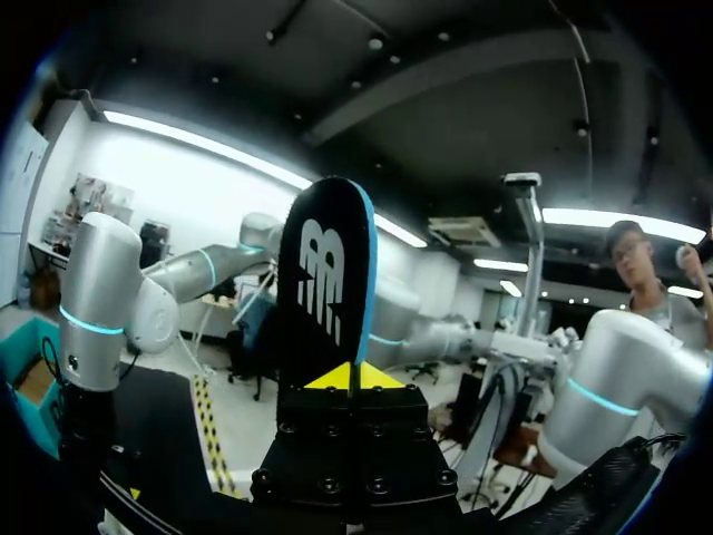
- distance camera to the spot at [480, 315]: 5.7 metres
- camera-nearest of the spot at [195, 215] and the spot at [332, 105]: the spot at [332, 105]
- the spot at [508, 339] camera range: 0.6 metres
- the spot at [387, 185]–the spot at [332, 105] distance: 1.8 metres
